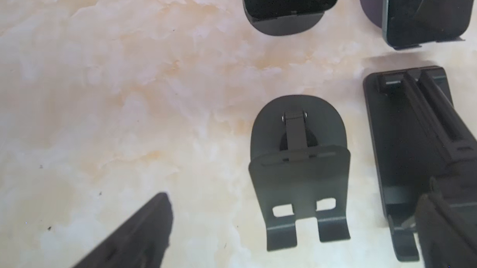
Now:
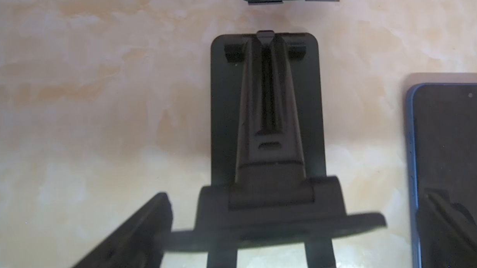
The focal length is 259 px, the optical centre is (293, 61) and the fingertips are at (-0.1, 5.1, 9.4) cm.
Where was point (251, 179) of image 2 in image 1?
[463, 170]
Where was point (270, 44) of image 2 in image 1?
[420, 78]
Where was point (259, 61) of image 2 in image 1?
[419, 91]
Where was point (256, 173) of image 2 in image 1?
[464, 167]
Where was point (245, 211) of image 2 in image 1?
[472, 189]
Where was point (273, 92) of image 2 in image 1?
[441, 112]
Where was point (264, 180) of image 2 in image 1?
[473, 170]
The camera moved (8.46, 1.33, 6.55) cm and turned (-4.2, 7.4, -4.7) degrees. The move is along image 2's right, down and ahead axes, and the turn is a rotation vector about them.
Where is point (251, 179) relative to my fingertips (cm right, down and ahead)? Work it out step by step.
Same point in image 1: (463, 170)
Lens distortion: small
Corrected for the turn = (463, 170) rotated by (4.2, -7.4, 4.7) degrees = (407, 153)
Disparity in x = 407 - 251 = 156 px
Pixels from centre = 407 - 293 = 114 px
Depth = (focal length * move right - pixels from centre * move ahead) / disparity = (259 * 8.46 - 114 * 6.55) / 156 = (2191.14 - 746.7) / 156 = 1444.44 / 156 = 9.3 cm
Right of the camera: about -1.5 cm
Down from the camera: about 4.0 cm
Offset = (right, down, depth) - fingertips = (-1.5, 4.0, 9.3) - (-0.1, 5.1, 9.4) = (-1.4, -1.1, -0.1) cm
Would the fingertips close on that exact spot? maybe
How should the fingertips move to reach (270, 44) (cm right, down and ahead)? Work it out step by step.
Same point in image 1: (420, 78)
Lens distortion: small
Corrected for the turn = (420, 78) rotated by (4.2, -7.4, 4.7) degrees = (380, 67)
Disparity in x = 380 - 270 = 110 px
Pixels from centre = 380 - 293 = 87 px
Depth = (focal length * move right - pixels from centre * move ahead) / disparity = (259 * 8.46 - 87 * 6.55) / 110 = (2191.14 - 569.85) / 110 = 1621.29 / 110 = 14.7 cm
Right of the camera = (x - centre x) * depth / focal length = (270 - 293) * 14.7 / 259 = -1.3 cm
Down from the camera = (y - centre y) * depth / focal length = (44 - 61) * 14.7 / 259 = -1.0 cm
Offset = (right, down, depth) - fingertips = (-1.3, -1.0, 14.7) - (-0.1, 5.1, 9.4) = (-1.2, -6.1, 5.3) cm
Would the fingertips close on that exact spot? no
